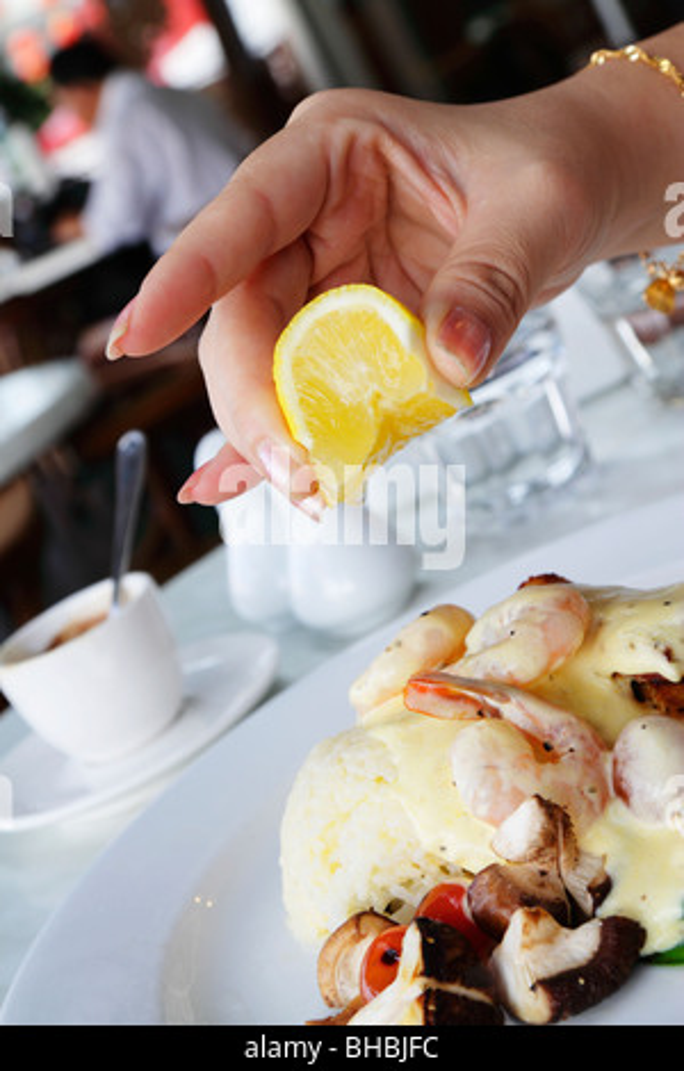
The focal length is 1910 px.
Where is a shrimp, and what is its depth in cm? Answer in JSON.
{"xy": [516, 748], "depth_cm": 50.1}
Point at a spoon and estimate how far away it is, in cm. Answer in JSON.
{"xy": [126, 504], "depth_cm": 77.4}
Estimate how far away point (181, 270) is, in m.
0.551
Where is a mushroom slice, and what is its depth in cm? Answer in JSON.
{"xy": [562, 965], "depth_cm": 47.0}
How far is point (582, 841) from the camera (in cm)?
49.8
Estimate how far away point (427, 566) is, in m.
0.786
